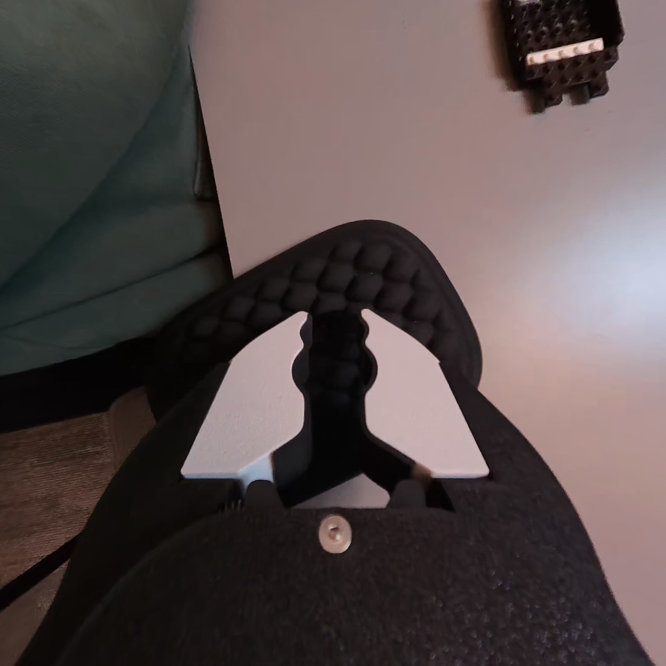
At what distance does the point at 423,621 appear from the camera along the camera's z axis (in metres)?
0.040

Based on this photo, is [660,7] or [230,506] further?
[660,7]

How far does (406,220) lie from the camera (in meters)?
0.169

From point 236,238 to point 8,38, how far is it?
10.3cm

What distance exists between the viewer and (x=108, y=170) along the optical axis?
0.441 feet

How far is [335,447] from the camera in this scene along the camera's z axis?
15.2 centimetres

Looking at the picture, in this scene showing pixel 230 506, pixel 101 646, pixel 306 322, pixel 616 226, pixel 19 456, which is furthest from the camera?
pixel 19 456

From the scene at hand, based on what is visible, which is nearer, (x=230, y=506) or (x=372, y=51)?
(x=230, y=506)

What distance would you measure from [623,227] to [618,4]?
0.128 m

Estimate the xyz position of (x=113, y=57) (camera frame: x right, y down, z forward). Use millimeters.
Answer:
(-95, -120, 125)

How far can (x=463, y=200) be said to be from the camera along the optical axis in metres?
0.166

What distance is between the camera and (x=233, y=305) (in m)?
0.157

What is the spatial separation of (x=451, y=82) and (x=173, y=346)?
22.2 centimetres

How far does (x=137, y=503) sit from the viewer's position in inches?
2.27

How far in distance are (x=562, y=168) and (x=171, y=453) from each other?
22.9cm

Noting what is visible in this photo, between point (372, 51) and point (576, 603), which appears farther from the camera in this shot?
point (372, 51)

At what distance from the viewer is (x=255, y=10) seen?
18.1 centimetres

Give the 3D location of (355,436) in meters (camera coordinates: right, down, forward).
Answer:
(0.012, 0.055, 0.151)

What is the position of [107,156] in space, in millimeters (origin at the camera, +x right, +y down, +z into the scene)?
(-103, -81, 132)

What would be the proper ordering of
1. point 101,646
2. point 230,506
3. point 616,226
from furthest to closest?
1. point 616,226
2. point 230,506
3. point 101,646

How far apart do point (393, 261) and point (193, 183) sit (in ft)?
0.435

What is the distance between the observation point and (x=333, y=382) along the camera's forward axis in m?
0.152
